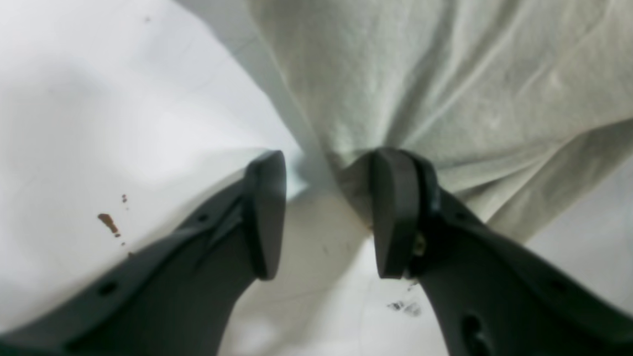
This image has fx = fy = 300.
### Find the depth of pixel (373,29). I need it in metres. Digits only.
0.110

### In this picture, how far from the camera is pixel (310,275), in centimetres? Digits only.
12.8

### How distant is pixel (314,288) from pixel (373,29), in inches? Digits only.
4.2

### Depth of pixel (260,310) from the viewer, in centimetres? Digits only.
13.1

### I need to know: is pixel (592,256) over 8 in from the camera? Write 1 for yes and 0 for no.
0

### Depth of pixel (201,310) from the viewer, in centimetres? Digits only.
7.6

